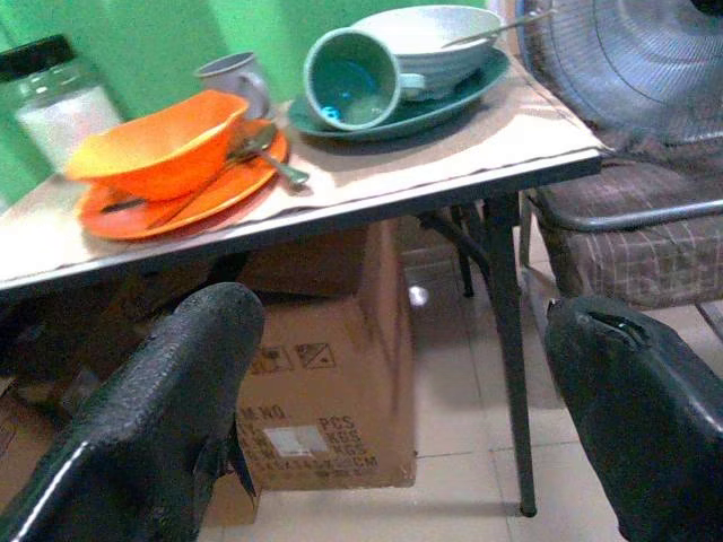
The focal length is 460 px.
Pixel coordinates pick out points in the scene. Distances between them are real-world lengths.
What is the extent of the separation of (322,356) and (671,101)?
1.982ft

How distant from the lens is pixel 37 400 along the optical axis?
0.606 m

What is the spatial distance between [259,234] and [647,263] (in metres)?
0.562

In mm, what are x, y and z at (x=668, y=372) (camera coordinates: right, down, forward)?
(43, 14, 65)

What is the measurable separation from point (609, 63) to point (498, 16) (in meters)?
0.246

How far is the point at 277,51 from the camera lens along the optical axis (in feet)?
1.928

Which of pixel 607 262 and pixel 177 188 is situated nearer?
pixel 177 188

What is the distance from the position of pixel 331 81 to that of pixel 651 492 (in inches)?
16.43

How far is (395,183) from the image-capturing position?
37.1cm

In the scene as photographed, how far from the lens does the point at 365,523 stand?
815 mm

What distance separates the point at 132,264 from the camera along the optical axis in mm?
389

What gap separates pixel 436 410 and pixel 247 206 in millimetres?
688

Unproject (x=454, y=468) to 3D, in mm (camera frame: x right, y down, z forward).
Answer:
(167, 358, 848)

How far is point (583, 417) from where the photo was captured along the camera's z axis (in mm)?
85

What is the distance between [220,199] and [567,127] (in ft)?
1.003

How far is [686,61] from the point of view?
594mm

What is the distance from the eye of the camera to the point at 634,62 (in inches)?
23.72

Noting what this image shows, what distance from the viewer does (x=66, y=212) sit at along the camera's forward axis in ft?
1.658

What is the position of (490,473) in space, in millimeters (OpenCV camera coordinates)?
(227, 359, 826)

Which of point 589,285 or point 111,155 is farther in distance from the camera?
point 589,285

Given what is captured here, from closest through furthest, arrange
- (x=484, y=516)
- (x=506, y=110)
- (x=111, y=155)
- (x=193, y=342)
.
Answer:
(x=193, y=342)
(x=506, y=110)
(x=111, y=155)
(x=484, y=516)

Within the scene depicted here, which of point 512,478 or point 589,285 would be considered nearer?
point 589,285

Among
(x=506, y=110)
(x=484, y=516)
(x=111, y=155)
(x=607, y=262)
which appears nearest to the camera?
(x=506, y=110)
